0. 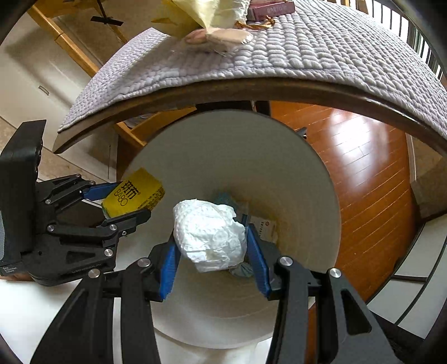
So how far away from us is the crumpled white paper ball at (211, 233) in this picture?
Around 10.8 cm.
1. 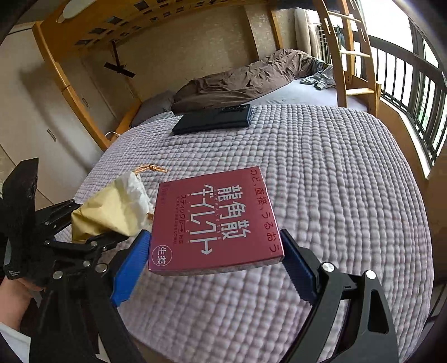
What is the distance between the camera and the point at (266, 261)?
Around 8.9 cm.
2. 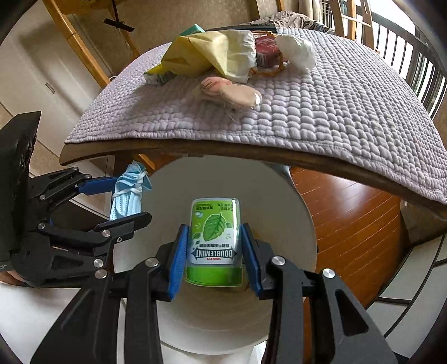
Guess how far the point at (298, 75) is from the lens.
Around 17.0 cm.
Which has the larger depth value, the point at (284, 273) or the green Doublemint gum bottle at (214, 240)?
The green Doublemint gum bottle at (214, 240).
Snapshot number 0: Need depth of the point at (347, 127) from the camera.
Around 89.9 cm.
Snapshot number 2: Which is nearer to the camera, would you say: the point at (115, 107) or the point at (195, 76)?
The point at (195, 76).
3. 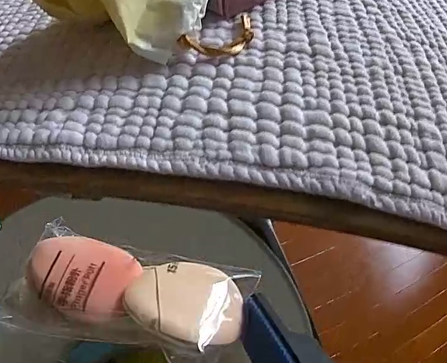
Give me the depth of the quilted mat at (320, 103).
Around 20.7 cm.
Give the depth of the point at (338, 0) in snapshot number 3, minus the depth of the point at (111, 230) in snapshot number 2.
17.9 cm.
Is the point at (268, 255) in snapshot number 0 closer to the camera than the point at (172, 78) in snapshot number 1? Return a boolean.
True
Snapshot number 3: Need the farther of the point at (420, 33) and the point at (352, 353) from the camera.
The point at (352, 353).
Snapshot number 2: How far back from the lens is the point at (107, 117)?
Around 24.4 cm.
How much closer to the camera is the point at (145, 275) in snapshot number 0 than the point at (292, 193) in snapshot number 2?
13.7 cm.
